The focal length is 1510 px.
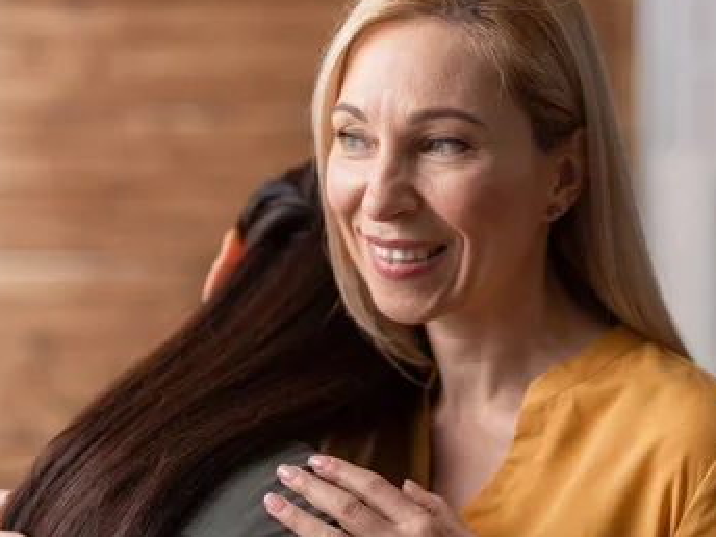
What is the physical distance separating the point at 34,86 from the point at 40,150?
15cm

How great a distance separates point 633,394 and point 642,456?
0.31 ft

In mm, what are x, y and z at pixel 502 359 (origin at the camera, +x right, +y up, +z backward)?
(161, -101, -1671)

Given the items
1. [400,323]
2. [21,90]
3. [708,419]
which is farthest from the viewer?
[21,90]

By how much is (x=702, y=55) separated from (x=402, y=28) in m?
2.20

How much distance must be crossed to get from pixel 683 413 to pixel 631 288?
19 cm

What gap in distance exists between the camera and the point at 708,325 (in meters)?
3.24

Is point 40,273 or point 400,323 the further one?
point 40,273

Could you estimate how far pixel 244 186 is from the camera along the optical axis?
142 inches

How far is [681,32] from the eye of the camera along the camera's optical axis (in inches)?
140

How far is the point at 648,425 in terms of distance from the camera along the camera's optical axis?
150cm

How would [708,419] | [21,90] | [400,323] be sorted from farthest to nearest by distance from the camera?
1. [21,90]
2. [400,323]
3. [708,419]

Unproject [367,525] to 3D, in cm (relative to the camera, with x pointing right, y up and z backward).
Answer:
(1, -24, -139)

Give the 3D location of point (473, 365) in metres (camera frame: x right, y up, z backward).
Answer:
(0.13, -0.11, -1.69)

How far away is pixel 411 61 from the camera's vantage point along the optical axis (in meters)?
1.50

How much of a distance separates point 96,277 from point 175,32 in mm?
610

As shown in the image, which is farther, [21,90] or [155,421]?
[21,90]

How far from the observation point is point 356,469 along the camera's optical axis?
4.72ft

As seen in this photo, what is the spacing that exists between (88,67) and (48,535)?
2.26 metres

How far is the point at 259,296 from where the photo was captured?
1.74 m

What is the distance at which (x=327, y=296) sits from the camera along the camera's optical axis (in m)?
1.76

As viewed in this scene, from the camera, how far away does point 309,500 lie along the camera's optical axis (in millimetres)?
1392

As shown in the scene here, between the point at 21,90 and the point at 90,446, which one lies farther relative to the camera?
the point at 21,90
